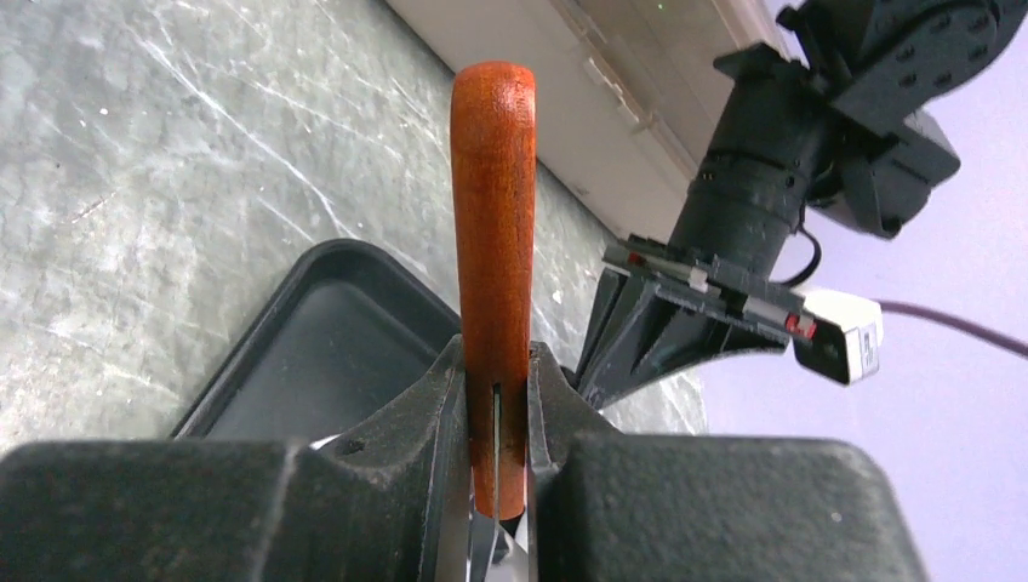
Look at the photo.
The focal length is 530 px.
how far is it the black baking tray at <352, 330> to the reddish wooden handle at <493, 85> The estimated distance from the reddish wooden handle at <493, 85> to the black baking tray at <352, 330> is 21.7 cm.
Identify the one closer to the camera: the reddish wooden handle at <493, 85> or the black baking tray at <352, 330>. Weighing the reddish wooden handle at <493, 85> against the black baking tray at <352, 330> for camera distance, the nearer is the reddish wooden handle.
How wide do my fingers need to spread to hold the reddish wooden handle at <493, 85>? The reddish wooden handle at <493, 85> measures 1.4 cm across.
